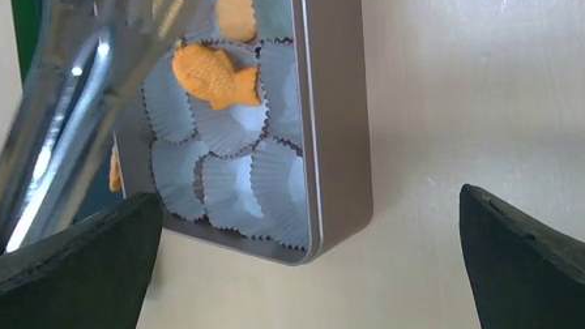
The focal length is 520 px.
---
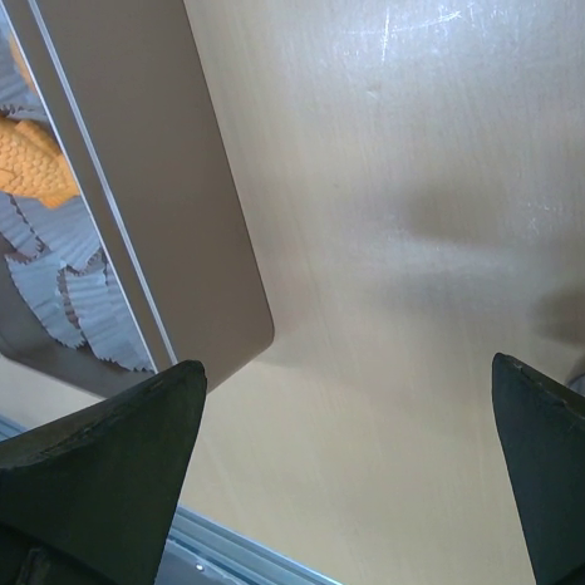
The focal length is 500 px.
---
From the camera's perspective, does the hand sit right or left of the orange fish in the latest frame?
right
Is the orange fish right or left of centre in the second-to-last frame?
left
